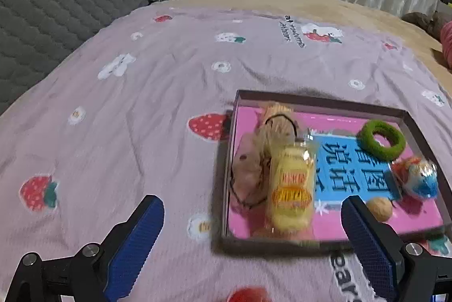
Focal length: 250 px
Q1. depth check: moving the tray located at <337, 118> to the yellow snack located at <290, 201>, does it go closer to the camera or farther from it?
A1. closer

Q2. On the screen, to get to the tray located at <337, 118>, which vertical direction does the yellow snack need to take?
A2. up

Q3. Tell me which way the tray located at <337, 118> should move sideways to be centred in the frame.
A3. left

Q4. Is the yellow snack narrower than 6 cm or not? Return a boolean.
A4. true

